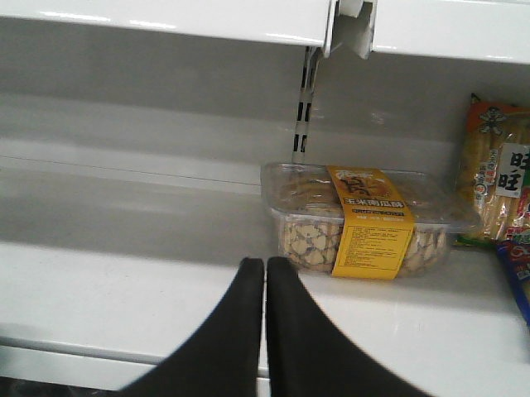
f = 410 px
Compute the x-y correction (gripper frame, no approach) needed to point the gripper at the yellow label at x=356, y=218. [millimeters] 99 right and 114 down
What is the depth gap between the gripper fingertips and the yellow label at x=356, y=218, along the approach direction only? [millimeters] 283
